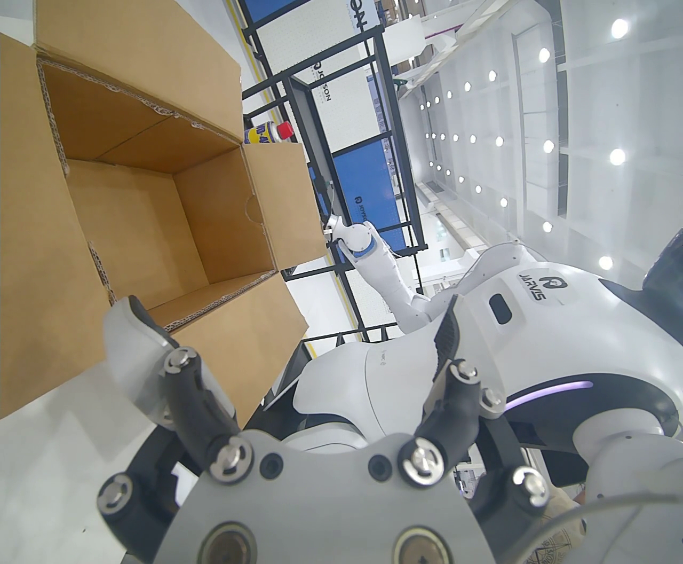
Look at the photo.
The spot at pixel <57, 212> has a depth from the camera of 0.15 meters.
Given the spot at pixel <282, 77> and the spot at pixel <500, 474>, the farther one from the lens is the spot at pixel <282, 77>.
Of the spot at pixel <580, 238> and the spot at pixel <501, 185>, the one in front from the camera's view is the spot at pixel <580, 238>.
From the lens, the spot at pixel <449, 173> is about 6.05 meters away.
